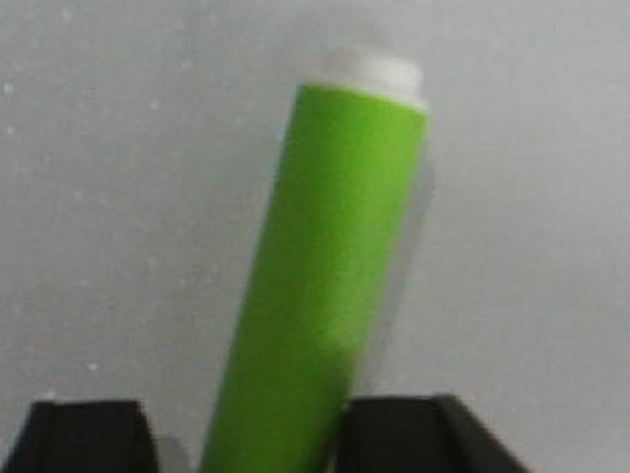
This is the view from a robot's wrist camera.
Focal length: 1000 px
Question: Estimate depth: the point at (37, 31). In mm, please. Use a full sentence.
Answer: Along the camera's viewing axis, the point at (37, 31) is 124 mm out.

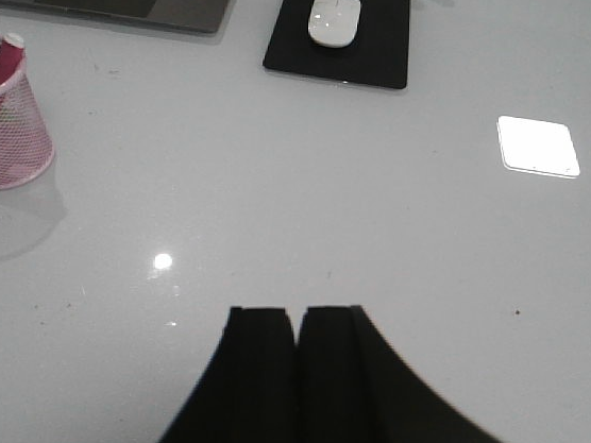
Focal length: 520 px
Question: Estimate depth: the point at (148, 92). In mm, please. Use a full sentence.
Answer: Along the camera's viewing axis, the point at (148, 92) is 546 mm out.

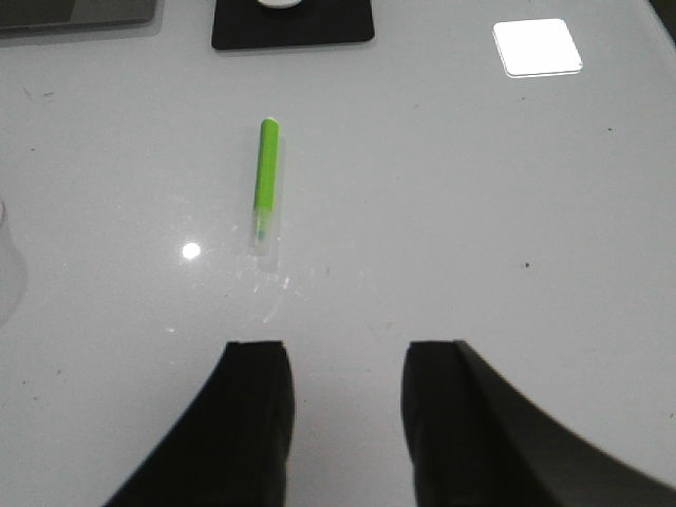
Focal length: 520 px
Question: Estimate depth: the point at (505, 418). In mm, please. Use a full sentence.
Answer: Along the camera's viewing axis, the point at (505, 418) is 82 mm out.

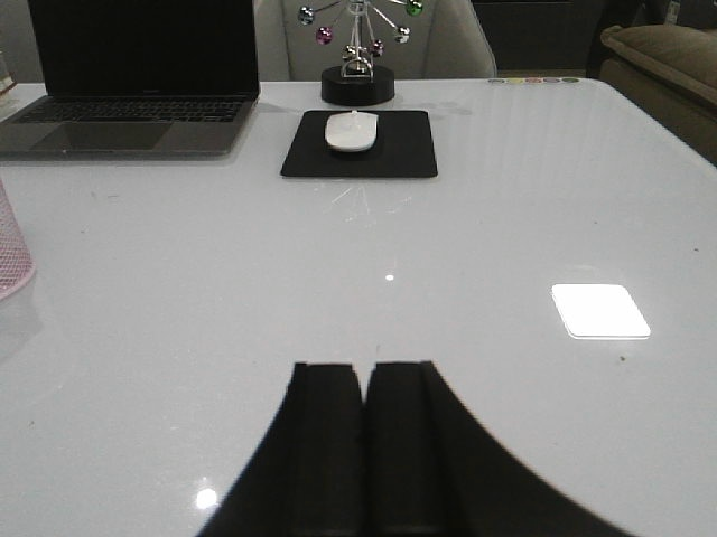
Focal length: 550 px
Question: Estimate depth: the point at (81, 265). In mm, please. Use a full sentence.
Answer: Along the camera's viewing axis, the point at (81, 265) is 439 mm out.

